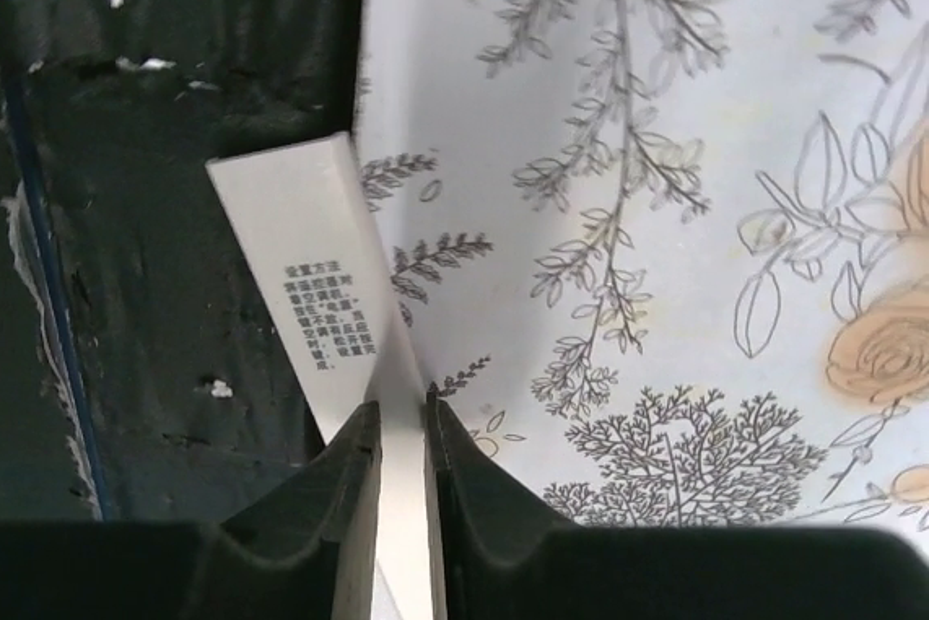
finger-to-cloth at (645, 145) gap = 77 millimeters.
